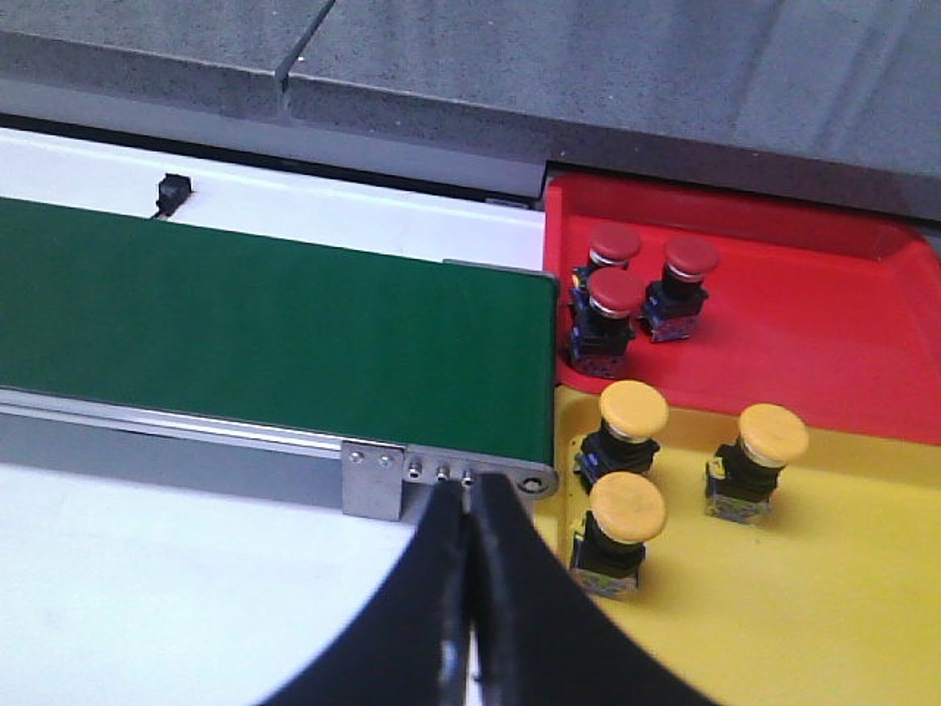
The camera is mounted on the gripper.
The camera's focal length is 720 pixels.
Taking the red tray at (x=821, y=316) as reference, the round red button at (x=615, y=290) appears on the left side in the photo.
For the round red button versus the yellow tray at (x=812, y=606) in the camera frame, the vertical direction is up.
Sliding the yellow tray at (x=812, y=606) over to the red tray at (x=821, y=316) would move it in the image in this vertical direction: up.
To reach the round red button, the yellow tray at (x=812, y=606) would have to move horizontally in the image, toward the left.
